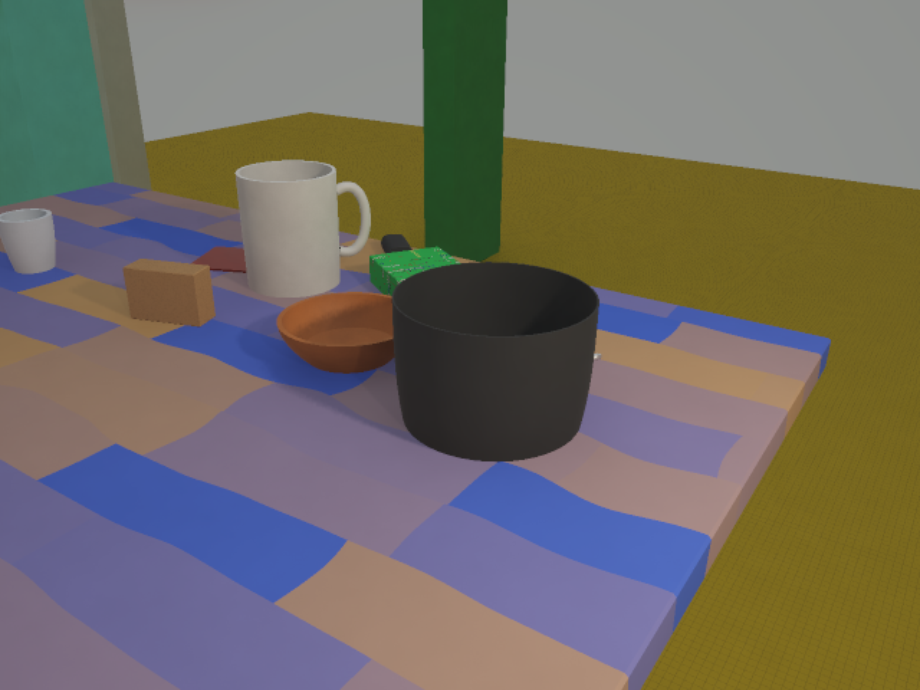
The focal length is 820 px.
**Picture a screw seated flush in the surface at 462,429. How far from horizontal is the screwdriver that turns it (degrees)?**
6

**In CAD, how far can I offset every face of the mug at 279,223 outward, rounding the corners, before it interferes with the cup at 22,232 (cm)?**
20.6

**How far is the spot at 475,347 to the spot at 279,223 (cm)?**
33.5

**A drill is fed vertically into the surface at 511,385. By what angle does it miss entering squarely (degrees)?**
89

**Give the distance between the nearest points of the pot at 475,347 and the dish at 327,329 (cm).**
2.4

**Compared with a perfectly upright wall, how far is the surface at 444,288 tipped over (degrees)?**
0

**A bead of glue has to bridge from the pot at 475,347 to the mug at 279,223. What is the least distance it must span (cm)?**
21.1

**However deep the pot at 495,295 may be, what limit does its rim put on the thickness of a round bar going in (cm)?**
13.4

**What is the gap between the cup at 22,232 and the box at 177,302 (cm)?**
16.4

